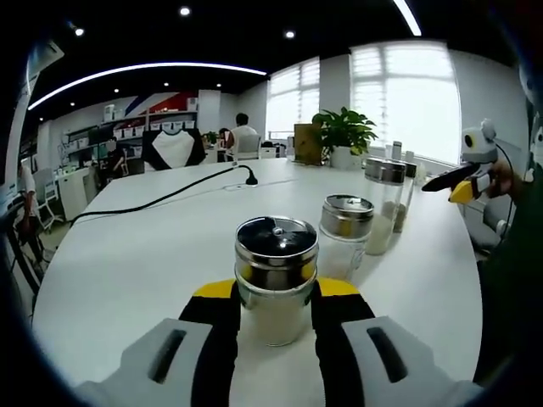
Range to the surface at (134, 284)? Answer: roughly 12.9 centimetres
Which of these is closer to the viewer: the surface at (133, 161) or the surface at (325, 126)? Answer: the surface at (325, 126)
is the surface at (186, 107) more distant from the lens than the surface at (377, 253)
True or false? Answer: true
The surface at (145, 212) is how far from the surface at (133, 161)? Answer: roughly 455.6 centimetres
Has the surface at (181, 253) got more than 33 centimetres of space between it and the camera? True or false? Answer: false
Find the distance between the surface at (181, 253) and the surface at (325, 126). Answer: roughly 98.7 centimetres
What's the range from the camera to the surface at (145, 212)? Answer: roughly 30.3 centimetres
